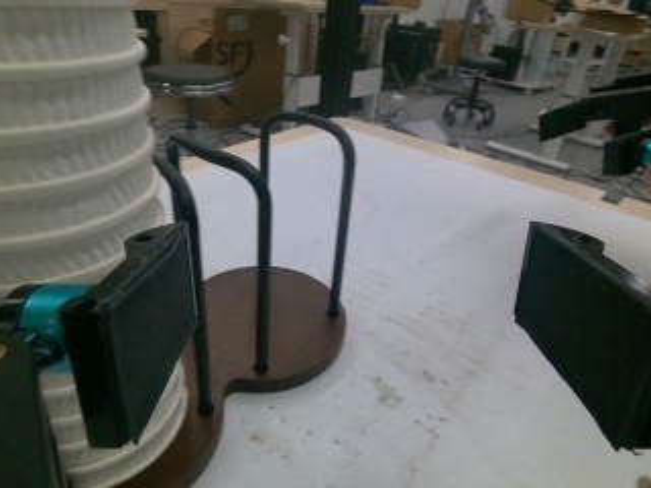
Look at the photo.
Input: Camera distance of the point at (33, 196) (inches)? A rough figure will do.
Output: 4
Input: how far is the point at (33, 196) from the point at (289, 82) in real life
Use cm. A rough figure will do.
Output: 231
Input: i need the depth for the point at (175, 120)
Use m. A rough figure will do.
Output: 2.72
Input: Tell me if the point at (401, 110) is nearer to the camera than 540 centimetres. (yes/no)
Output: Yes.
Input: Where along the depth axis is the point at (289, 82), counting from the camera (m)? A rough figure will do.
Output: 2.26
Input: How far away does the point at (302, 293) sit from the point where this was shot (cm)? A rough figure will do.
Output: 30
